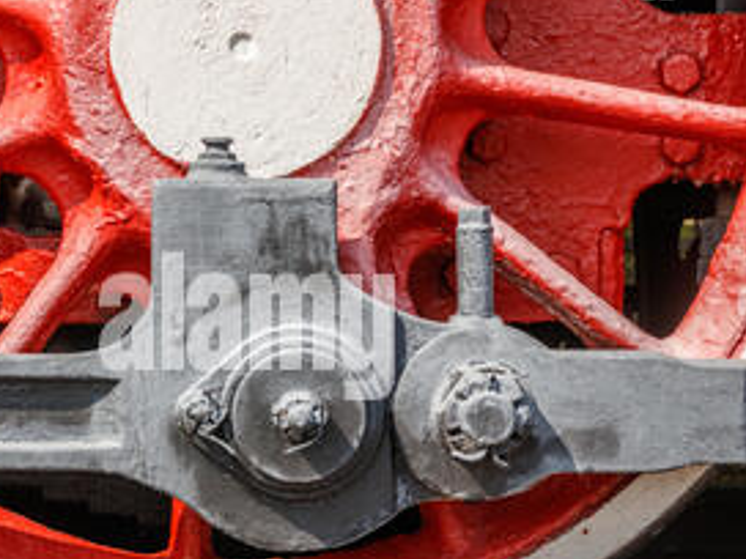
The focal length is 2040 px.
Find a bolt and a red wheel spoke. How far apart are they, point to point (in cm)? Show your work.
Bolt: pixel (484, 415), depth ≈ 168.1 cm
Red wheel spoke: pixel (615, 105), depth ≈ 189.5 cm
Gap across the image ≈ 31.8 cm
Depth gap = 189.5 - 168.1 = 21.4 cm
Distance = sqrt(gap across the image^2 + depth gap^2) = sqrt(31.8^2 + 21.4^2) = 38.3 cm
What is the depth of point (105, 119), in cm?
186.8
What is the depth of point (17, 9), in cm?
188.6
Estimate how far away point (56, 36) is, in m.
1.871
